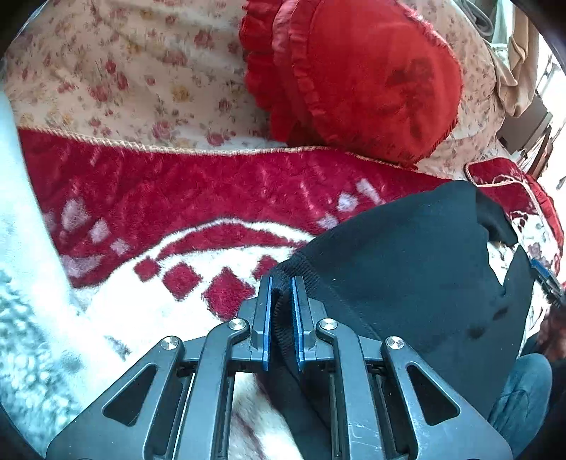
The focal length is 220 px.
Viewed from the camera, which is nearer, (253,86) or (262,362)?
(262,362)

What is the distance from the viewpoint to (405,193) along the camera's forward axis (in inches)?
8.90

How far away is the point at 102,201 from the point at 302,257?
164mm

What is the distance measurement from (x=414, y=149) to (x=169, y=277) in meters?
0.358

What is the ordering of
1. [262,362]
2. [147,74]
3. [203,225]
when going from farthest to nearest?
[147,74] > [203,225] > [262,362]

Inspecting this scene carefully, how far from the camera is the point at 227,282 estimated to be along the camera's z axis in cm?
13.0

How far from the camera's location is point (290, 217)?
0.545 ft

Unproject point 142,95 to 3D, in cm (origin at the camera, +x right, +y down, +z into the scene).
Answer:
(-17.8, -17.7, 20.0)

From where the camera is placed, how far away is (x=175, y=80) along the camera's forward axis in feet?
0.679

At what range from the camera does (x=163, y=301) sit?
115 mm

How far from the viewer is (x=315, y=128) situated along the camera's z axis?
0.765 feet

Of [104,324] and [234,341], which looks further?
[104,324]

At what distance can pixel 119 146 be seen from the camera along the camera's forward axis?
152 mm

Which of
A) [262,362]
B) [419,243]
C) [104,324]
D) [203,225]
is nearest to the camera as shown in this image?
[262,362]

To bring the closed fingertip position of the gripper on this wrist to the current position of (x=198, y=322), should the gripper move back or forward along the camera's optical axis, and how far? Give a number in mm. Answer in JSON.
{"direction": "back", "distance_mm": 18}

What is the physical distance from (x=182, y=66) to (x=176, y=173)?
0.547ft

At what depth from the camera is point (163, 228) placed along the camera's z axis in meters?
0.144

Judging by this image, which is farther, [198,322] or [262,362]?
[198,322]

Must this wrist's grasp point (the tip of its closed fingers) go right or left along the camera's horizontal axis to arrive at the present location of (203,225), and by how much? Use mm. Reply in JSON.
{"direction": "left", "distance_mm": 55}

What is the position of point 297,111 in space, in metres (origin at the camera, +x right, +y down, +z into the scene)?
(0.020, -0.137, 0.220)

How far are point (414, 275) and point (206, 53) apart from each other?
0.324 meters

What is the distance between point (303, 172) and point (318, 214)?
5.0 cm

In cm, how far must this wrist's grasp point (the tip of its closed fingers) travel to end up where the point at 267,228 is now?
4.7

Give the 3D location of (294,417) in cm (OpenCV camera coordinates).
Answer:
(0.8, 9.6, 8.3)

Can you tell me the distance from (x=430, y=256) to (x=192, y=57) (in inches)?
12.96

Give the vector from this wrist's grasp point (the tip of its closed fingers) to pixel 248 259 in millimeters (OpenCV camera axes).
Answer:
(-20, -17, 10)

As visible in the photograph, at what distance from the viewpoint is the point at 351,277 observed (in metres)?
0.120
